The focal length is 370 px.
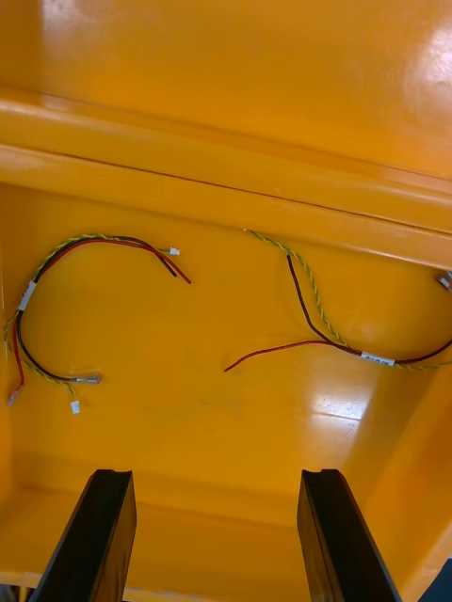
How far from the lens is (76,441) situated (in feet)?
0.963

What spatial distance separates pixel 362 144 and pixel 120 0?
0.139 m

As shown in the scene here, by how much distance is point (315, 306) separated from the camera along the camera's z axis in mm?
239

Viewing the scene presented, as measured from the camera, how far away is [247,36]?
17.9 cm

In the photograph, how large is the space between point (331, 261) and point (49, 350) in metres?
0.198

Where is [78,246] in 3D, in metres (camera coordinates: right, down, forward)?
(-0.085, -0.033, 0.226)

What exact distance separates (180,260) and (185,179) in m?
0.084

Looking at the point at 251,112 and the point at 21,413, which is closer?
the point at 251,112

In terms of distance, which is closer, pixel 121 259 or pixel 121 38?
pixel 121 38

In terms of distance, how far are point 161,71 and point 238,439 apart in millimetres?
250

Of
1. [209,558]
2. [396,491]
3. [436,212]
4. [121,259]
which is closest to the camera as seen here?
[436,212]

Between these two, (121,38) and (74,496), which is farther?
(74,496)

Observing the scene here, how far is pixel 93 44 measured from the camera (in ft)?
0.597

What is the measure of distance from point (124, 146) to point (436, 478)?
27.4cm

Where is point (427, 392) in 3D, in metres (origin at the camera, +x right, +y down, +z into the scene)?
(0.151, 0.066, 0.265)

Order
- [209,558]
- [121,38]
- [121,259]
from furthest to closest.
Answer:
1. [209,558]
2. [121,259]
3. [121,38]

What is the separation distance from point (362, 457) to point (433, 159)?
0.224 m

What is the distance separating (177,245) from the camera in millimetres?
224

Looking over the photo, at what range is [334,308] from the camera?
0.786 ft

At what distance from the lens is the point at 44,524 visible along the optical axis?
297 mm

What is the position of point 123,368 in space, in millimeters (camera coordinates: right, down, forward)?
(-67, 48, 263)

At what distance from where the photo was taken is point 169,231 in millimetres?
221

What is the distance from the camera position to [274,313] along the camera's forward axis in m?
0.242
